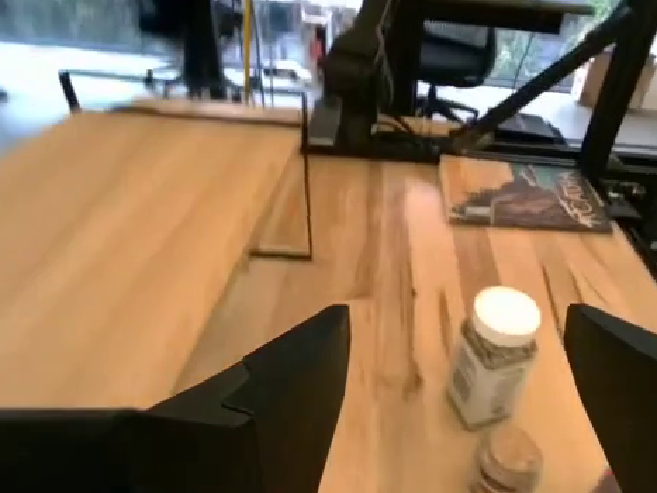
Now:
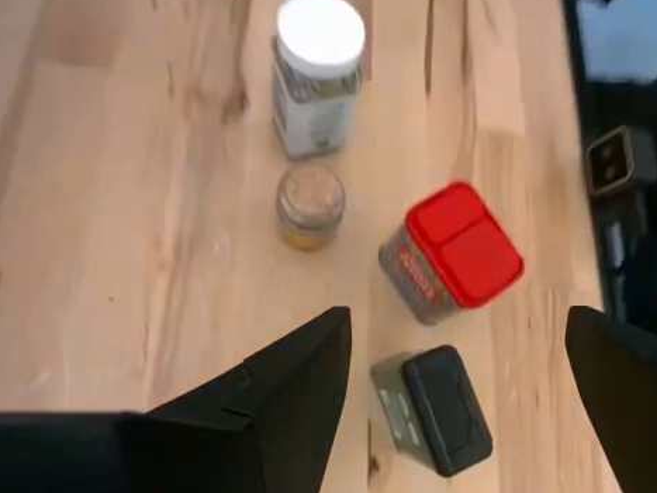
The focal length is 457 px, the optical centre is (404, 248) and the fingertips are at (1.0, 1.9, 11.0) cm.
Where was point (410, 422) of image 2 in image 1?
out of view
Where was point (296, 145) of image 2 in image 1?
[475, 414]
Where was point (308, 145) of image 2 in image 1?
[487, 412]
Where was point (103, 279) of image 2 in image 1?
out of view
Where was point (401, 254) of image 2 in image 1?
out of view
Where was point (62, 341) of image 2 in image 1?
out of view
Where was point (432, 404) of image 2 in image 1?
out of view
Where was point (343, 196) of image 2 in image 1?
[539, 454]
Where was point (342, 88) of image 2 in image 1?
[523, 354]
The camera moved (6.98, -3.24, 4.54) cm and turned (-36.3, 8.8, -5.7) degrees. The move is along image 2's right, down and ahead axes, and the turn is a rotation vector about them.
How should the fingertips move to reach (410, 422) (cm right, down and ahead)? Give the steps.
Match in image 1: out of view, so can't triangulate
Depth by eye ≈ 23.7 cm
Right of the camera = (x - centre x) × depth / focal length = (410 - 404) × 23.7 / 457 = 0.3 cm
Down from the camera = (y - centre y) × depth / focal length = (422 - 248) × 23.7 / 457 = 9.0 cm
From the fingertips = (right, down, depth) - fingertips = (0.3, 9.0, 23.7) - (1.0, 1.9, 11.0) = (-0.7, 7.1, 12.7) cm
If I closed now, would that point be between the fingertips? no
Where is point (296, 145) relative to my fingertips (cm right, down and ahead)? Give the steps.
Match in image 1: (475, 414)
Lens distortion: small
With the camera's turn undone = (475, 414) rotated by (36.3, -8.8, 5.7) degrees = (400, 116)
Disparity in x = 400 - 296 = 104 px
Pixels from centre = 400 - 404 = -4 px
Depth = (focal length × move right - pixels from centre × move ahead) / disparity = (457 × 6.98 - (-4) × 4.54) / 104 = (3189.86 - (-18.16)) / 104 = 3208.02 / 104 = 30.8 cm
Right of the camera = (x - centre x) × depth / focal length = (296 - 404) × 30.8 / 457 = -7.3 cm
Down from the camera = (y - centre y) × depth / focal length = (145 - 248) × 30.8 / 457 = -6.9 cm
From the fingertips = (right, down, depth) - fingertips = (-7.3, -6.9, 30.8) - (1.0, 1.9, 11.0) = (-8.3, -8.8, 19.8) cm
If I closed now, would that point be between the fingertips? no
